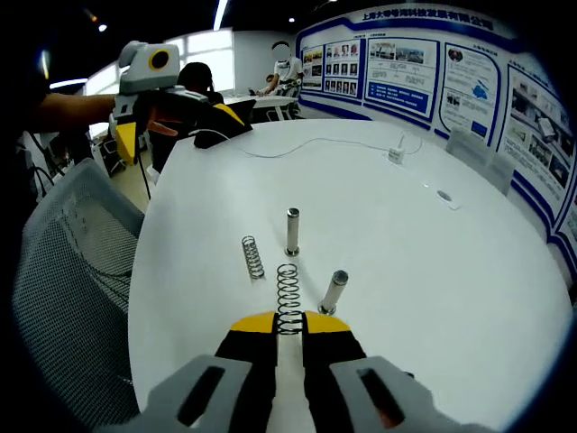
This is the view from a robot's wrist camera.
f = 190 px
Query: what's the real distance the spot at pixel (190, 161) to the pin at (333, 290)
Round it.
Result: 0.48 metres
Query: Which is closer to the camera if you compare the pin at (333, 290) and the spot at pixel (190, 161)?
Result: The pin at (333, 290)
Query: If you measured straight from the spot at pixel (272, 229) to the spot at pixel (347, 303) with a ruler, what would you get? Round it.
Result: 0.13 metres
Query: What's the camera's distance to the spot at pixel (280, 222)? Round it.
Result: 0.26 metres
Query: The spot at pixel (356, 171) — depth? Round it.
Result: 0.38 metres
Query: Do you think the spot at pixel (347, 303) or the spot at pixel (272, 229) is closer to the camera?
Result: The spot at pixel (347, 303)
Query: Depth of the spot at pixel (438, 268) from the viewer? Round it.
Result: 0.19 metres
